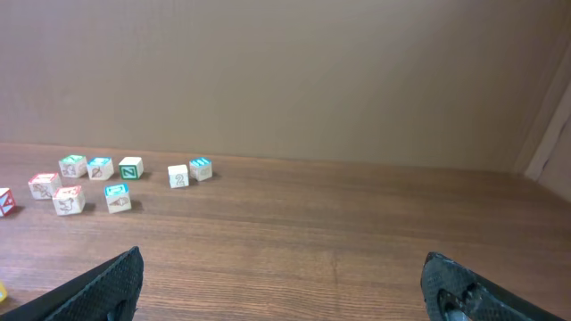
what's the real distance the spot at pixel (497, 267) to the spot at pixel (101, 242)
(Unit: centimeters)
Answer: They're about 51.7 cm apart.
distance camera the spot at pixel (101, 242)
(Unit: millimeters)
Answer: 368 mm or so.
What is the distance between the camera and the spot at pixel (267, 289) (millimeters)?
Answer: The spot at pixel (267, 289) sits about 321 mm away.
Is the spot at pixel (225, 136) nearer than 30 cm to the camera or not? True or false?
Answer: False
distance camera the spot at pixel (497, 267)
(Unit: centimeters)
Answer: Around 37.7 cm.
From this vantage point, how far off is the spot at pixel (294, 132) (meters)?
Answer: Around 0.626 m.
